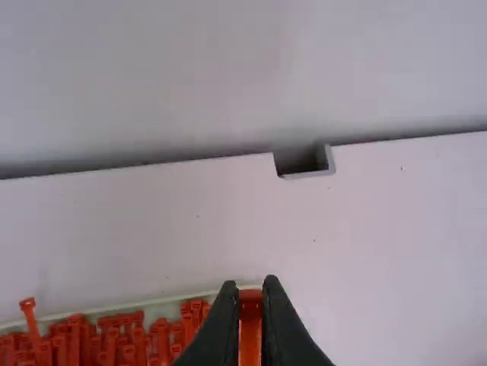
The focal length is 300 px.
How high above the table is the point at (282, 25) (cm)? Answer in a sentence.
It's 15.1 cm up.
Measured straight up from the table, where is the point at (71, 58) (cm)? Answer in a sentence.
Its height is 13.1 cm.
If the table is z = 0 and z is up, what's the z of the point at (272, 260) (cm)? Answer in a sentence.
It's 0.0 cm up.
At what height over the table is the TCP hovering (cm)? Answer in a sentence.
I'd estimate 19.6 cm.
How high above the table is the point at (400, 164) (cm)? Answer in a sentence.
Its height is 0.0 cm.
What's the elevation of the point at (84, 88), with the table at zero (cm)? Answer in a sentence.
It's 10.0 cm up.
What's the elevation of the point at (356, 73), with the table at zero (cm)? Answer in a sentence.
Its height is 10.1 cm.
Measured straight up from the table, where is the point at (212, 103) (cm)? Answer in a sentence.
Its height is 6.9 cm.
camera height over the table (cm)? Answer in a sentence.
The camera is at 29.6 cm.
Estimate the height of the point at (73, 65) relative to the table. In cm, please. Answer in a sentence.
Its height is 12.4 cm.
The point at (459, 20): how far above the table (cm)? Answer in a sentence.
Its height is 15.2 cm.
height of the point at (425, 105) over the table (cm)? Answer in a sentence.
It's 4.2 cm up.
